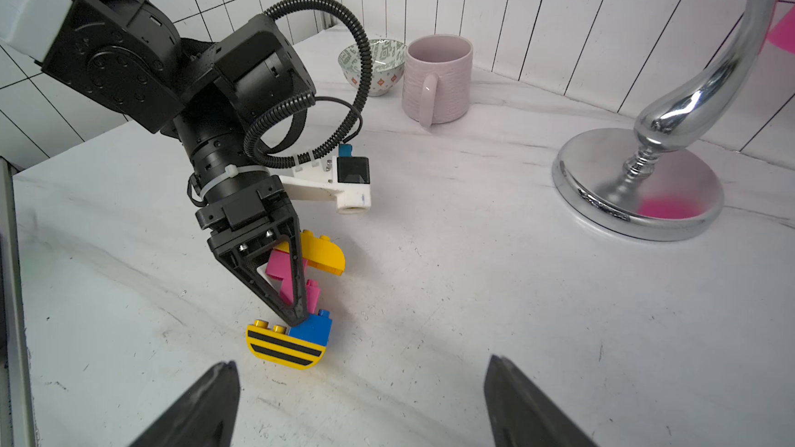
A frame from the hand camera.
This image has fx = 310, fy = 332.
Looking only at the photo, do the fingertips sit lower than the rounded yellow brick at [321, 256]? Yes.
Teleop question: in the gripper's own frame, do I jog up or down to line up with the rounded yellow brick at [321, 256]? Down.
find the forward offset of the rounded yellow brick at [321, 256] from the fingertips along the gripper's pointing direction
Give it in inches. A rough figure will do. About 6in.
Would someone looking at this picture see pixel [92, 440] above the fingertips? No.
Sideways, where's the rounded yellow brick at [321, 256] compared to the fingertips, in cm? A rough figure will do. Left 3cm.
